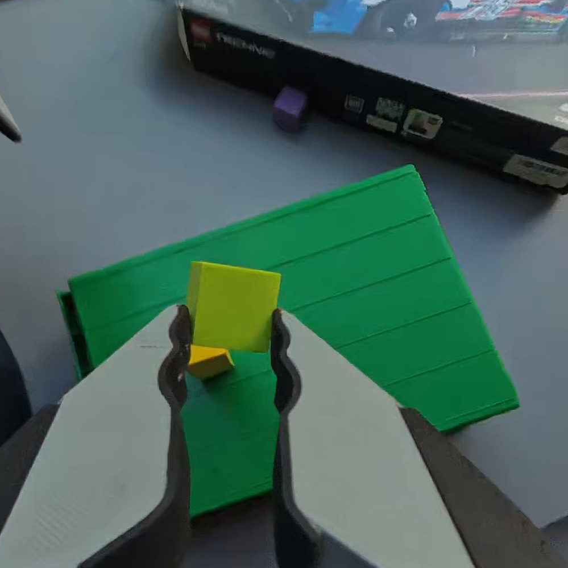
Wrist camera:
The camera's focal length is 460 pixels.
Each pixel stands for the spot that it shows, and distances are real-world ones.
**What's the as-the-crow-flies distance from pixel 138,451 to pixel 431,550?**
Approx. 5.0 centimeters

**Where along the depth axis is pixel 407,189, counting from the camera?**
Approx. 35.8 centimeters

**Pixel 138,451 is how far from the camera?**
Approx. 7.6 centimeters

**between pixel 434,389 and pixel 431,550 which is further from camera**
Pixel 434,389

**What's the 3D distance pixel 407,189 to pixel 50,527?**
Approx. 33.6 centimeters

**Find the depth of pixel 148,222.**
Approx. 44.9 centimeters

